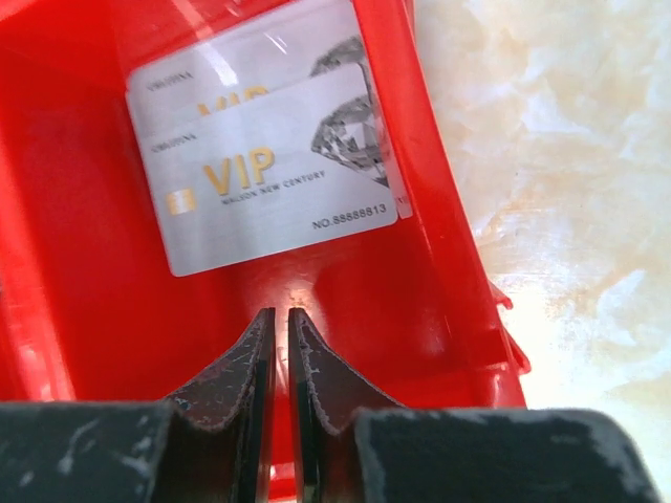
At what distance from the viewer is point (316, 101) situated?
14.9cm

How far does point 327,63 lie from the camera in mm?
146

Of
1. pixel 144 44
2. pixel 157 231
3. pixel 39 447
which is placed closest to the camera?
pixel 39 447

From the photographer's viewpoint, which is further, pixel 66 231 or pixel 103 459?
pixel 66 231

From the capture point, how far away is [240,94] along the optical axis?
154mm

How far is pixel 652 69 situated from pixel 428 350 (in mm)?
119

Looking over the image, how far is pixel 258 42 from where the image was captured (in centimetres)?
15.0

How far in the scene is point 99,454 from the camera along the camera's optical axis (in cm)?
2.9

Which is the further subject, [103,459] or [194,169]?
[194,169]

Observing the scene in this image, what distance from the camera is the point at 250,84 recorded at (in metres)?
0.152

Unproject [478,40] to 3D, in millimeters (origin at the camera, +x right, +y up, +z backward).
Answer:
(50, 75, -166)

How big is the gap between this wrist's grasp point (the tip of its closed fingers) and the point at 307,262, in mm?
35

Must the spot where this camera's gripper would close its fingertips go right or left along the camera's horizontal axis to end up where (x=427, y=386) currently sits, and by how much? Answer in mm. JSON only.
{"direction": "right", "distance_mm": 52}

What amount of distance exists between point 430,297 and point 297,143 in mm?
73

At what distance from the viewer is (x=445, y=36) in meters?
0.168

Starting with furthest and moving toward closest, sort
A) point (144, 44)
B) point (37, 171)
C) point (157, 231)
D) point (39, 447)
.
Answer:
point (157, 231), point (144, 44), point (37, 171), point (39, 447)

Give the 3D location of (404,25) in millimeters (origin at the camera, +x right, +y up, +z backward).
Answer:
(14, 48, -97)

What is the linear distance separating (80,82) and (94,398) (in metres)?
0.107

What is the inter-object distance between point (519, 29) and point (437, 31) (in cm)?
2.7

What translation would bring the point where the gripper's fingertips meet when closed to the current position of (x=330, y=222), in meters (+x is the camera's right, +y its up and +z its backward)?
(0.016, 0.031, -0.007)

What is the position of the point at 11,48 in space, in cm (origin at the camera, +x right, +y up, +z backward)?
(-9.6, 6.0, -12.5)

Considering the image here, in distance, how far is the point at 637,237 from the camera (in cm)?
16.1

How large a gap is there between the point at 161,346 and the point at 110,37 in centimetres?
10.5

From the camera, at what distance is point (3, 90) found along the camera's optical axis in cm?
12.2

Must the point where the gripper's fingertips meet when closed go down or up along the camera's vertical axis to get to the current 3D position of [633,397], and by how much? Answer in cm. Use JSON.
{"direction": "down", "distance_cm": 2.9}

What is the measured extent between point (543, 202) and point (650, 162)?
0.112 ft

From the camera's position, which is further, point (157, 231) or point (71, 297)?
point (157, 231)
